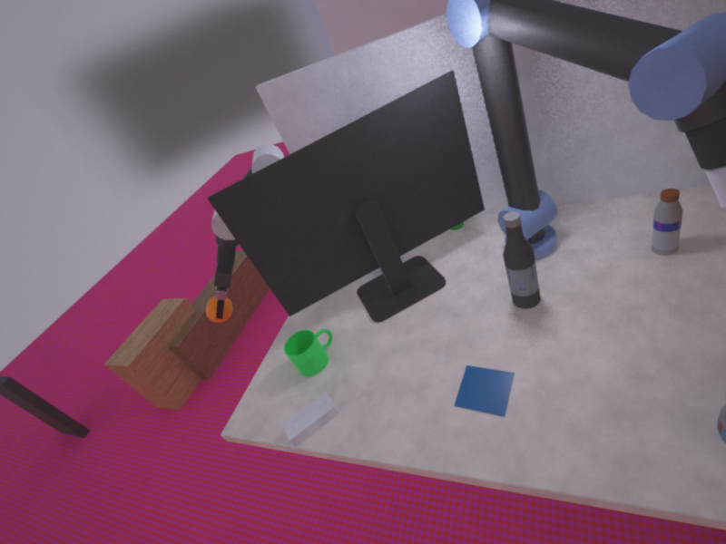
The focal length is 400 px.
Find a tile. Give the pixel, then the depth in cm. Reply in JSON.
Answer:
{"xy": [485, 390], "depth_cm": 76.6}

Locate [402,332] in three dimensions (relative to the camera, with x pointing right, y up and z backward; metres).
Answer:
(0.096, -0.146, -0.962)

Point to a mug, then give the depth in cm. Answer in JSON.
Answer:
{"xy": [311, 357], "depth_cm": 93.1}

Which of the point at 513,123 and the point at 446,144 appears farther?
the point at 446,144

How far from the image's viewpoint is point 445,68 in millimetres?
953

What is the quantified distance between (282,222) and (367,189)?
0.674 ft

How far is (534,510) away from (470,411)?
2.896 feet

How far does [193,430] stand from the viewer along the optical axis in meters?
2.192

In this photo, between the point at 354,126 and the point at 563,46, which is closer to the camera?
the point at 563,46

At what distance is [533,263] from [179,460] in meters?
2.072

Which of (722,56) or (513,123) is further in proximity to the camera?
(513,123)

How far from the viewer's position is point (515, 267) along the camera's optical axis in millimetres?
809

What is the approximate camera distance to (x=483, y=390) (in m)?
0.767

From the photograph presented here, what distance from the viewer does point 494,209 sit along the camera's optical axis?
1175 mm

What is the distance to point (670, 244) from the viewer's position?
2.715 feet

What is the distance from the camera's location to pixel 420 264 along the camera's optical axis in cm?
111.7

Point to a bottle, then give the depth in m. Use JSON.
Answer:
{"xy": [667, 223], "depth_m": 0.800}

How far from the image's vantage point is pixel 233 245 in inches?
41.06

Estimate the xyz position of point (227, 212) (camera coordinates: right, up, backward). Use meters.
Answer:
(-0.284, 0.124, -0.831)

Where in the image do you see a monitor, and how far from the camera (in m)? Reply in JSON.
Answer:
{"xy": [360, 204], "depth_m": 0.921}

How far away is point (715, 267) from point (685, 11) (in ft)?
1.626
